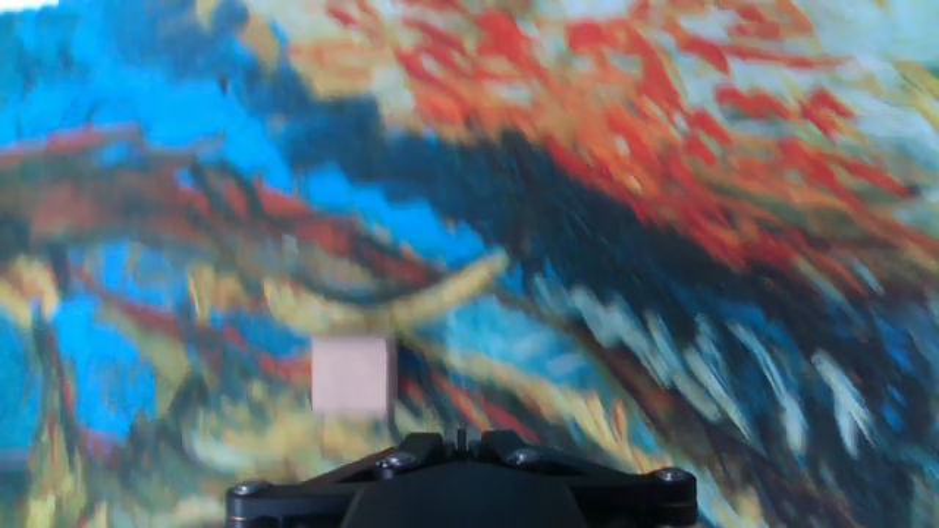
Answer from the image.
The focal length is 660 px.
[request] What's the actual width across the small block?
[A] 3.3 cm
[B] 2.1 cm
[reply] [A] 3.3 cm
[request] Report the depth value at the small block.
[A] 25.9 cm
[B] 12.1 cm
[reply] [A] 25.9 cm
